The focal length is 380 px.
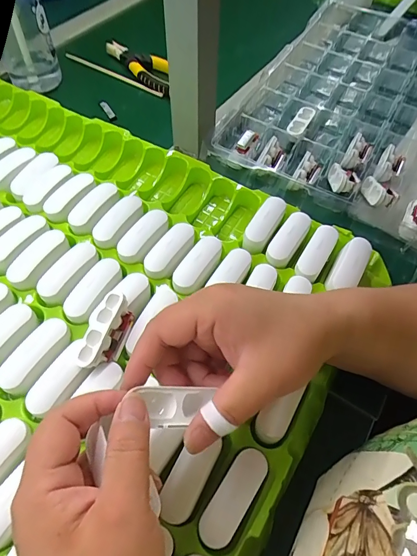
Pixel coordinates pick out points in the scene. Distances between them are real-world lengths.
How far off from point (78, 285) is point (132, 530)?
214 mm

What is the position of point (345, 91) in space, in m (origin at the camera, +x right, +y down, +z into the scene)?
(0.196, -0.267, 0.546)

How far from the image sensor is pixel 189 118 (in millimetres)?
445

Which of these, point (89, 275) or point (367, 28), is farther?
point (367, 28)

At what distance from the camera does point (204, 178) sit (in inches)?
17.35

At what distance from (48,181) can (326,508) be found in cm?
39.1

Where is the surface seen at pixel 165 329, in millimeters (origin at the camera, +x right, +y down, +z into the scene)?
(-26, 31, 229)

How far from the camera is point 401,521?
201 mm

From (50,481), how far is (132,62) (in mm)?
584

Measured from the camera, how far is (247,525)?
0.837ft

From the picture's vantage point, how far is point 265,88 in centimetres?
52.1

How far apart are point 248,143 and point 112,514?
16.32 inches

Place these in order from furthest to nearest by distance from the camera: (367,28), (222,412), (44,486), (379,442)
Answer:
(367,28) > (379,442) > (222,412) > (44,486)

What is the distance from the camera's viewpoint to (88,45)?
593 mm

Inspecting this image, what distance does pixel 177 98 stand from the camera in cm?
43.7

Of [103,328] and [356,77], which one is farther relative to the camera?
[356,77]

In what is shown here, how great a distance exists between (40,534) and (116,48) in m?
0.643

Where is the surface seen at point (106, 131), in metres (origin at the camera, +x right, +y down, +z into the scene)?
(-0.125, -0.180, 0.466)

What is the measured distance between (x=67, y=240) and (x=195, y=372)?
0.199m

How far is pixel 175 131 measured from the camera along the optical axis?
0.472 meters

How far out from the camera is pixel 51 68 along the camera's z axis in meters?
0.546

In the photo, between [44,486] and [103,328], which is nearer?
[44,486]

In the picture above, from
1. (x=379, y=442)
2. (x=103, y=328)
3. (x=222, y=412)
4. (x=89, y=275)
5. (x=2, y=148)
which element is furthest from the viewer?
(x=2, y=148)
